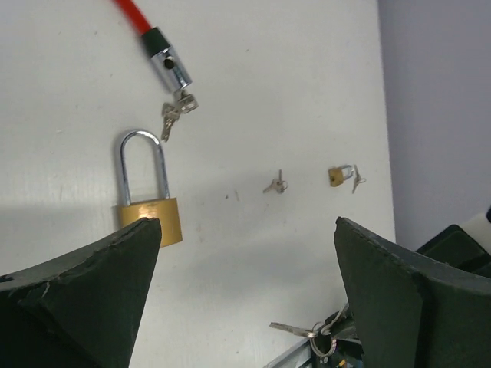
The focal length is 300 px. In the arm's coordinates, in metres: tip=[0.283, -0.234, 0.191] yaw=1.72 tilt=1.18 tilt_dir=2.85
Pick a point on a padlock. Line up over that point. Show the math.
Padlock: pixel (163, 208)
Spot straight below the gripper: (113, 221)
Offset right in the picture ≈ 0.040 m
Offset up in the picture ≈ 0.013 m
Picture right, in the arm's axes = (cos(yaw), sin(yaw)) = (cos(1.72), sin(1.72)) = (-0.149, 0.989)
Picture up, in the arm's axes = (-sin(yaw), cos(yaw)) = (-0.989, -0.149)
Move = offset right · picture right + offset up · picture up = 0.040 · (-0.149, 0.989) + 0.013 · (-0.989, -0.149) = (-0.019, 0.038) m
Target = tip + move = (0.283, -0.234) + (-0.019, 0.038) = (0.264, -0.196) m
Length of the move = √((-0.019)² + 0.038²) = 0.042 m
Lined up to begin with (within 0.02 m)? 0.042 ≥ 0.02, so no
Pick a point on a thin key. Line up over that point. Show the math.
Thin key: pixel (304, 333)
Spot straight below the gripper: (113, 221)
Offset right in the picture ≈ 0.293 m
Offset up in the picture ≈ -0.168 m
Picture right, in the arm's axes = (cos(yaw), sin(yaw)) = (cos(1.72), sin(1.72)) = (-0.149, 0.989)
Picture up, in the arm's axes = (-sin(yaw), cos(yaw)) = (-0.989, -0.149)
Move = offset right · picture right + offset up · picture up = 0.293 · (-0.149, 0.989) + (-0.168) · (-0.989, -0.149) = (0.122, 0.315) m
Target = tip + move = (0.283, -0.234) + (0.122, 0.315) = (0.405, 0.081) m
Length of the move = √(0.122² + 0.315²) = 0.338 m
Lined up to begin with (within 0.02 m)? 0.338 ≥ 0.02, so no
